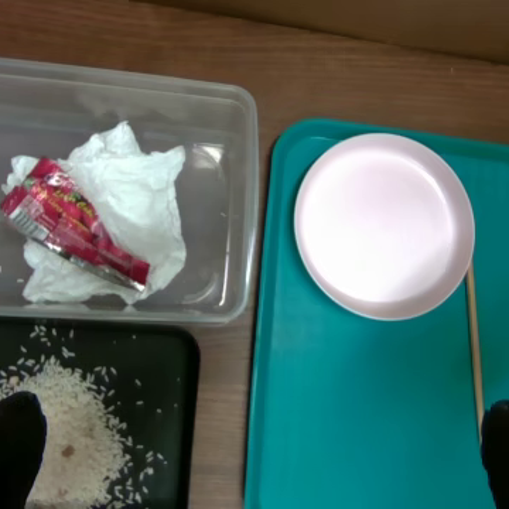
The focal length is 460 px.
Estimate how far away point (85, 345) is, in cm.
41.5
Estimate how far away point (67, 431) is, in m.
0.40
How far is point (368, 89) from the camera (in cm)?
49.5
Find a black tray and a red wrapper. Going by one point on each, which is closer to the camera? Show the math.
Black tray: pixel (153, 352), depth ≈ 42.3 cm
Red wrapper: pixel (45, 207), depth ≈ 37.8 cm
Compare the depths: 37.8 < 42.3
Answer: red wrapper
